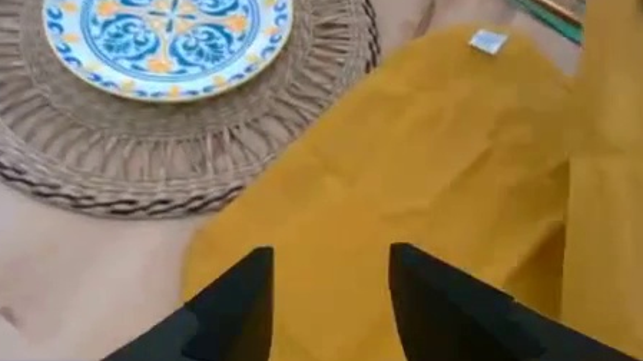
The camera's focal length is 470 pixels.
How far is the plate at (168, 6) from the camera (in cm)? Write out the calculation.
Real size ≈ 20.7 cm
Edges: (43, 19), (291, 9)
Size in pixels = √((291 − 43)² + (19 − 9)²) = 248 px
Distance = focal length × real size ÷ size in pixels = 470 × 20.7 ÷ 248 = 39.2 cm
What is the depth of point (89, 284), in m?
0.306
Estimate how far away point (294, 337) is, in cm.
29.9
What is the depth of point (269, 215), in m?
0.337
